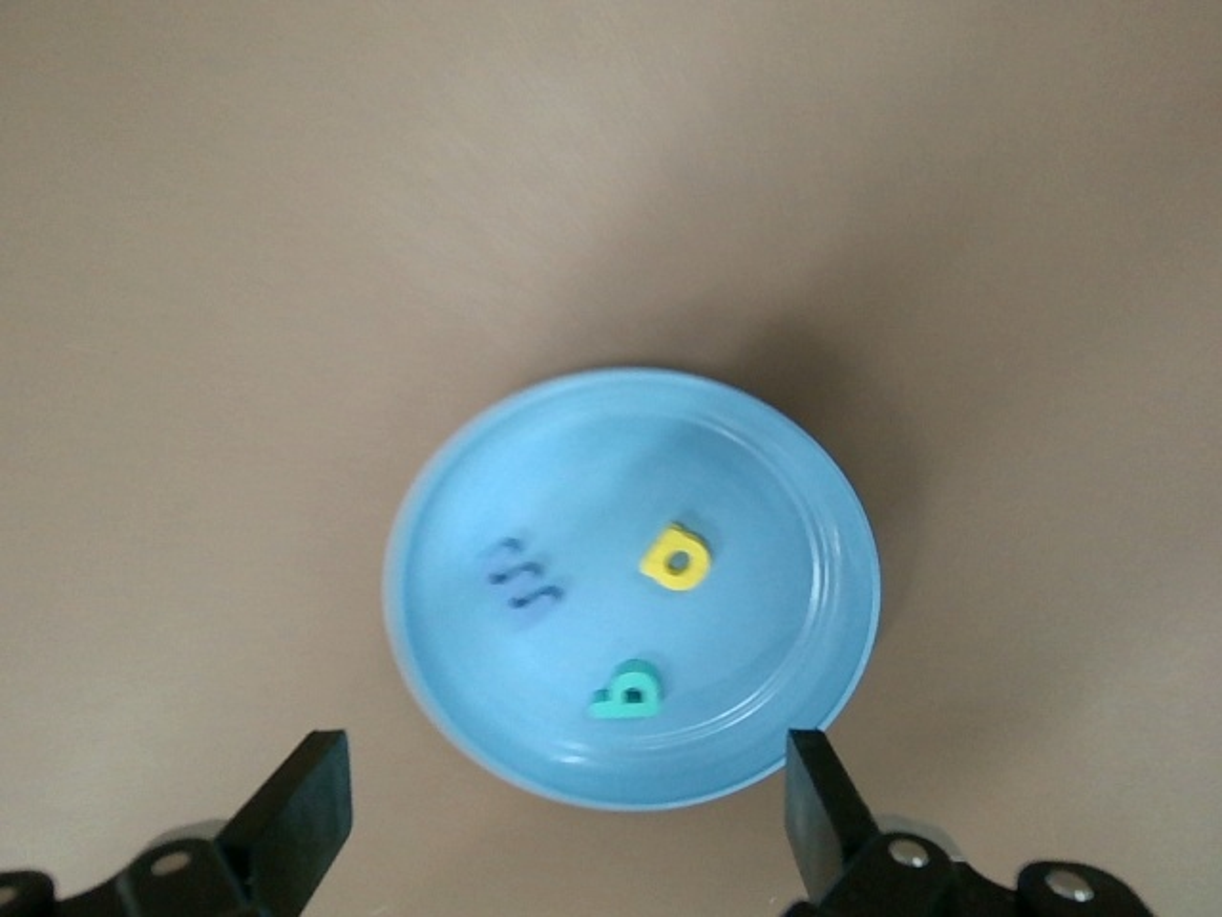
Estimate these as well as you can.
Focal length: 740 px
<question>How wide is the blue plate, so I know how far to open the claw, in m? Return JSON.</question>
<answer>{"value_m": 0.200}</answer>
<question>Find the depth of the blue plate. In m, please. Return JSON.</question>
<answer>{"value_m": 0.321}</answer>
